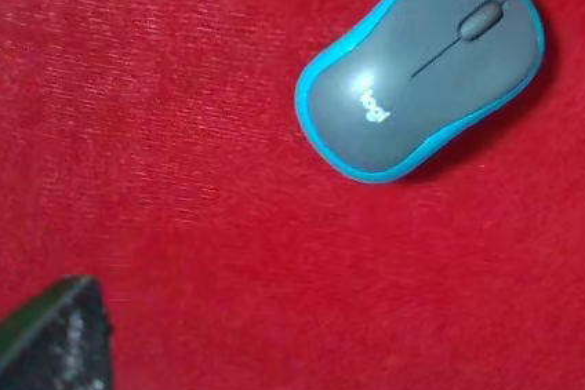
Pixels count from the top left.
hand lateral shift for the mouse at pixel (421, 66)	right: 1 centimetre
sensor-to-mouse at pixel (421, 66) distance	29 centimetres
